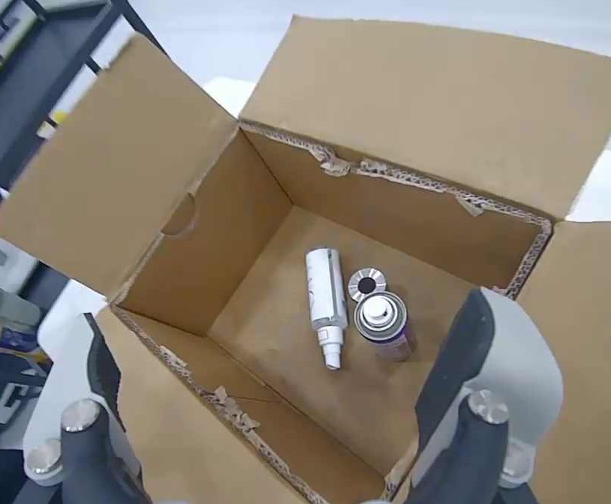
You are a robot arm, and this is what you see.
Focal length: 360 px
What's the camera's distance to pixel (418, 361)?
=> It's about 36.6 centimeters away.
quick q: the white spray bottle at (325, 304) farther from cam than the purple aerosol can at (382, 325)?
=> yes
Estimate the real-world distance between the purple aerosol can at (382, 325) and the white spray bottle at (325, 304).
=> I get 10.4 centimeters.
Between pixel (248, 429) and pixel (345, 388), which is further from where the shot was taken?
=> It would be pixel (345, 388).
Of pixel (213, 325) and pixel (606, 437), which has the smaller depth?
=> Closer: pixel (606, 437)
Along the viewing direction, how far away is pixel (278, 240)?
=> I'd estimate 49.3 centimeters.
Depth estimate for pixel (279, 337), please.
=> It's 43.1 centimeters away.
